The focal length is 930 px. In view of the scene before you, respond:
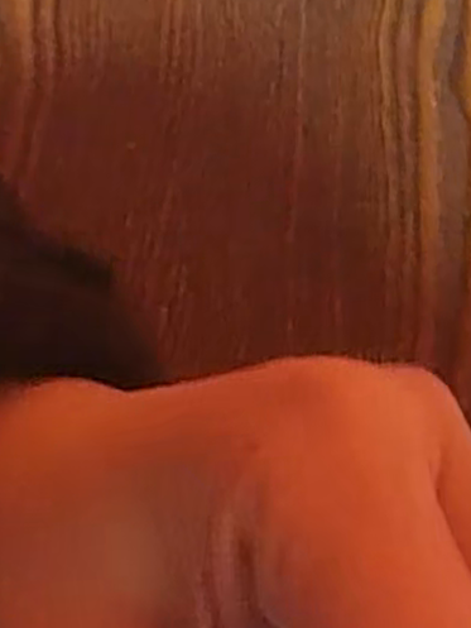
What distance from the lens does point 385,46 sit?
28.2cm

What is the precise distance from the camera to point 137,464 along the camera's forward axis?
0.388 ft

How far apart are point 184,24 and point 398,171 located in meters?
0.088

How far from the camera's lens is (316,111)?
28.2 centimetres

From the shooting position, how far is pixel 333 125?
278 mm

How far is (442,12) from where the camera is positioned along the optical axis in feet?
0.950

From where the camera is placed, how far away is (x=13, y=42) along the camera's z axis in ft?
0.973

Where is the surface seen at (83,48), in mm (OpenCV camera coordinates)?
(-48, -84, 295)

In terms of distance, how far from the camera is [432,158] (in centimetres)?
26.3

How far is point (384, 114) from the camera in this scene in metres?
0.273

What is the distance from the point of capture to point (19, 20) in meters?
0.302

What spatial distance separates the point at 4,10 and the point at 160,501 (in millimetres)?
236

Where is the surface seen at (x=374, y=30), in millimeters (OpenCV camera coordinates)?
(44, -89, 286)

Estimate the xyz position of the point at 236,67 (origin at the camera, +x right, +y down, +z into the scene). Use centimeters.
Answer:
(0.0, -7.7, 29.0)

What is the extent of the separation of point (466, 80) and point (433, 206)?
0.153ft
